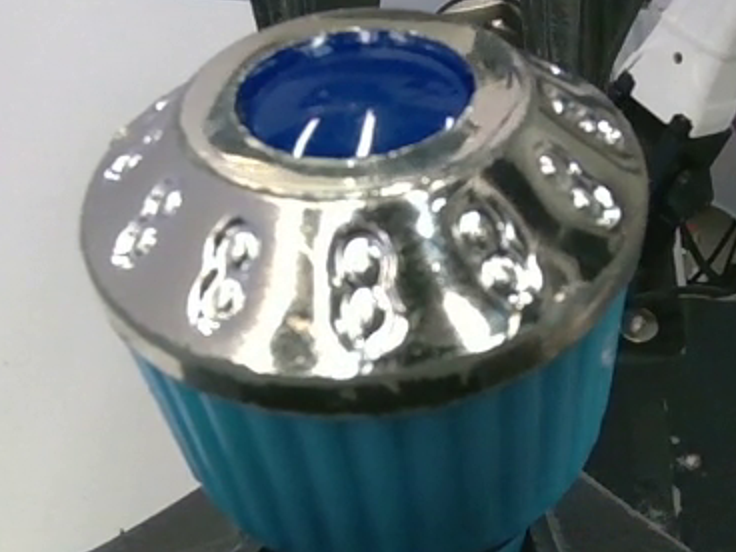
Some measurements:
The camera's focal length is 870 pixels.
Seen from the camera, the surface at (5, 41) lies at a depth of 791 millimeters.
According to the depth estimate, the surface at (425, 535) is 69 millimeters from the camera.
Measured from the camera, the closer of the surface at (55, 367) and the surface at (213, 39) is the surface at (55, 367).
